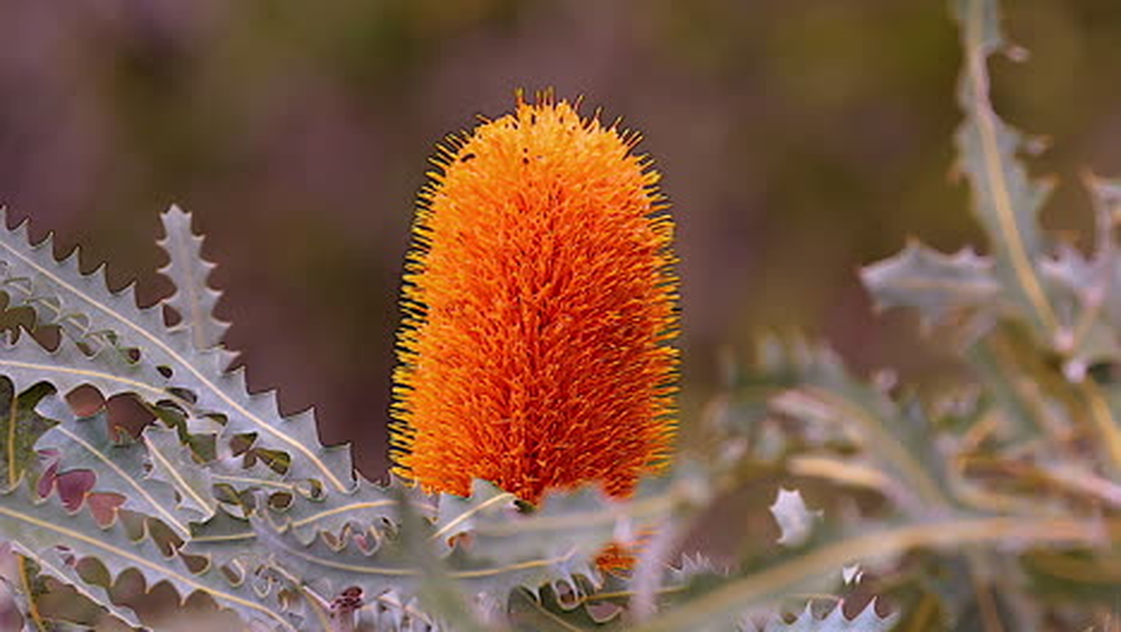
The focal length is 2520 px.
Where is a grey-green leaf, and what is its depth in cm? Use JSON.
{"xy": [190, 281], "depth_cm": 71.7}
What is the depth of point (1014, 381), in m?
0.47
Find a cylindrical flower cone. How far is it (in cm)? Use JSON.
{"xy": [537, 310], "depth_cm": 67.6}
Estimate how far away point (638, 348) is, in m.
0.68
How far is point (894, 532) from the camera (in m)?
0.46
